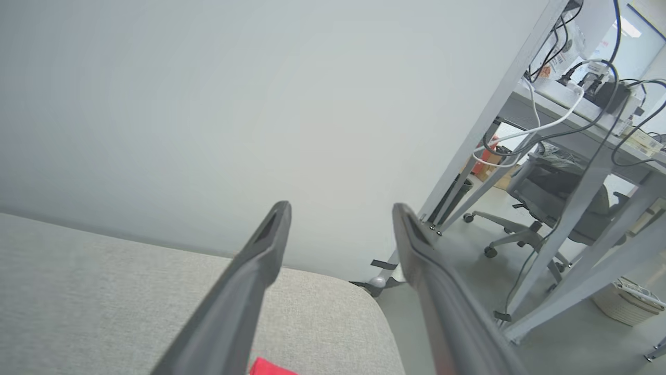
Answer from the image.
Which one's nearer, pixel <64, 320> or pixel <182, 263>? Going with pixel <64, 320>.
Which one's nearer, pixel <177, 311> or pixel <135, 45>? Going with pixel <177, 311>.
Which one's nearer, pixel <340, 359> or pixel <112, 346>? Going with pixel <112, 346>.
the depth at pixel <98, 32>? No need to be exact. I'd estimate 32 centimeters.
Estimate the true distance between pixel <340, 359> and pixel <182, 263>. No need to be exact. Estimated: 24 centimeters.
